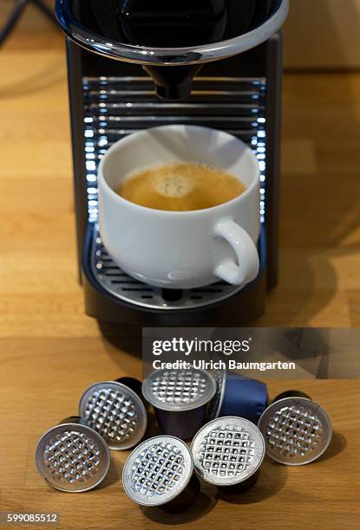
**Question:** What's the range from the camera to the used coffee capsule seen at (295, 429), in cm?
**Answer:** 72 cm

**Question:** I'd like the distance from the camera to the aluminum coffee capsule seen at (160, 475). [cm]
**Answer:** 69 cm

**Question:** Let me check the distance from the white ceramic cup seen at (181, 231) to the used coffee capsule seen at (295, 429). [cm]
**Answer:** 12 cm

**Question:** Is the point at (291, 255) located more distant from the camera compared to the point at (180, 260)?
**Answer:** yes

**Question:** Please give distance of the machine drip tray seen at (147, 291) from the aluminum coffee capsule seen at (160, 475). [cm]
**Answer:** 11 cm

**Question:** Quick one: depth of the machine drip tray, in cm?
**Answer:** 77 cm

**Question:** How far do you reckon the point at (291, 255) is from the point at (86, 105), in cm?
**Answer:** 16 cm

